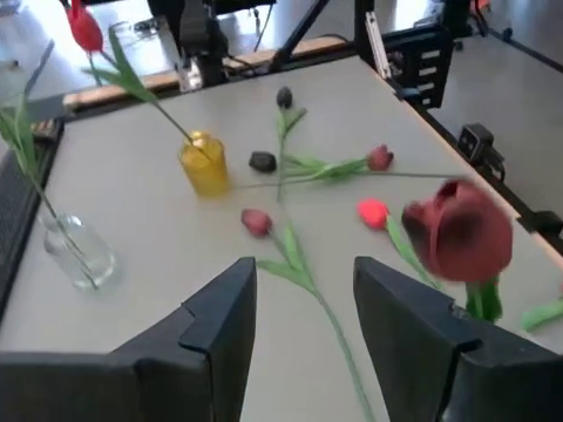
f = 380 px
What's the depth to point x=239, y=145?
about 0.712 m
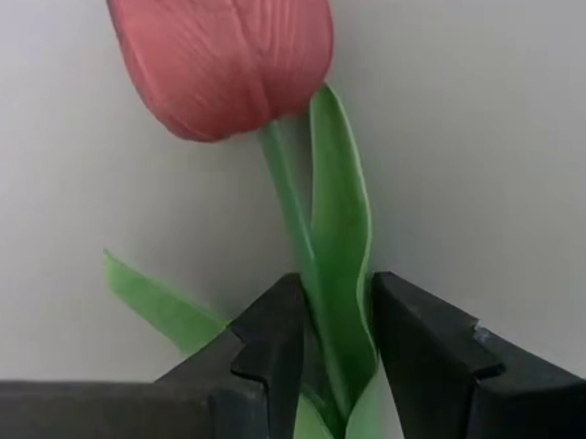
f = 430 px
What's the depth to point x=306, y=29?
about 0.073 m
